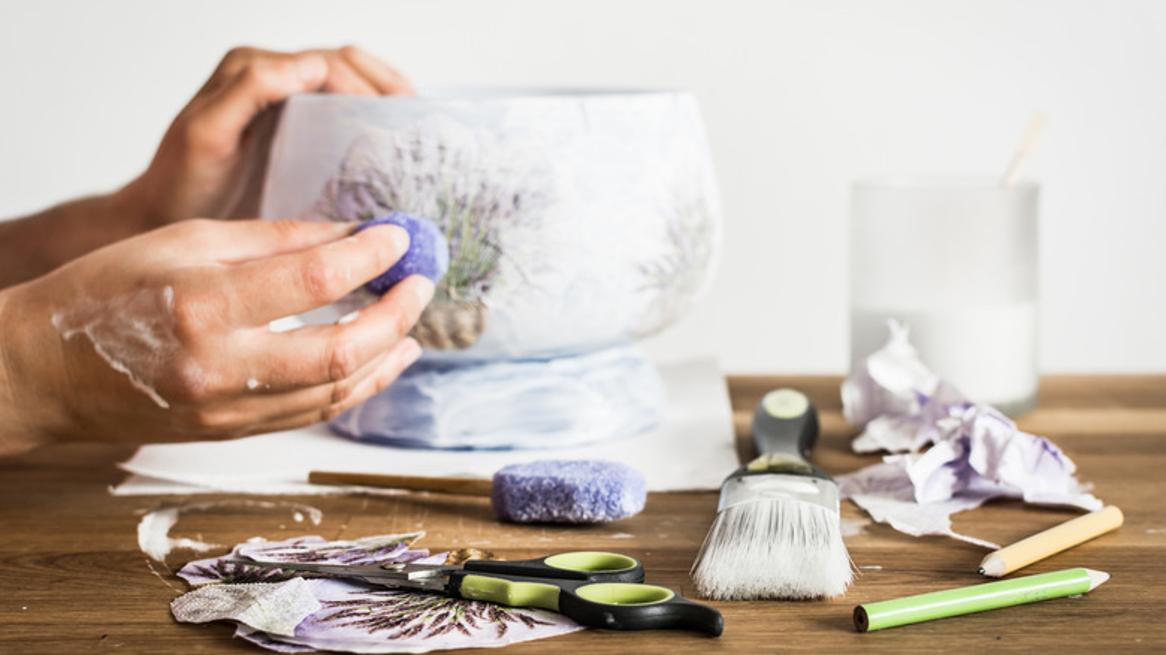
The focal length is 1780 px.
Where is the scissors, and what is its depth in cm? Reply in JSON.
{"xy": [540, 586], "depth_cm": 59.2}
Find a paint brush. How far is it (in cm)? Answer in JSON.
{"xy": [776, 516], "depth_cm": 62.7}
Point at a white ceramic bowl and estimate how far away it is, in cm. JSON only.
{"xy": [517, 211], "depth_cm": 75.6}
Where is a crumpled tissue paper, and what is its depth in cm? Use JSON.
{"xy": [941, 447], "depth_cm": 72.2}
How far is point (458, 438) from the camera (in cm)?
80.6
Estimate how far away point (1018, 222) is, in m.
0.858
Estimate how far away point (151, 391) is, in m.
0.666
